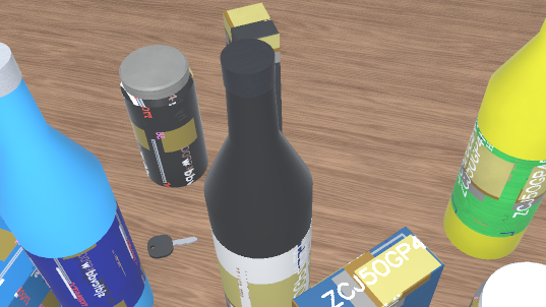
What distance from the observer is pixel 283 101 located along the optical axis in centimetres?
73.5

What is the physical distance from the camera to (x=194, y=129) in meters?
0.603

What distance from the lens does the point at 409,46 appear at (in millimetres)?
794

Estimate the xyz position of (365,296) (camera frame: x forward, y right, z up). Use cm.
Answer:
(37.2, 5.8, -8.9)

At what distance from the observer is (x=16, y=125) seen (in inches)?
14.06

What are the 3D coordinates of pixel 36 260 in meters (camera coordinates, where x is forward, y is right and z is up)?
(0.436, -0.173, -0.078)

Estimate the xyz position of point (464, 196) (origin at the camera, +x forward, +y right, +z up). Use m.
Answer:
(0.545, 0.174, -0.039)

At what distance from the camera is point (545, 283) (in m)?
0.455

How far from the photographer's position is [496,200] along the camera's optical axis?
1.690ft

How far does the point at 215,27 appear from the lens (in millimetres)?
833

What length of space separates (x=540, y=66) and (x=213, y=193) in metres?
0.247

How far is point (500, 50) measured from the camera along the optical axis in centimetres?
78.3

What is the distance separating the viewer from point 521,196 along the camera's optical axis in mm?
504
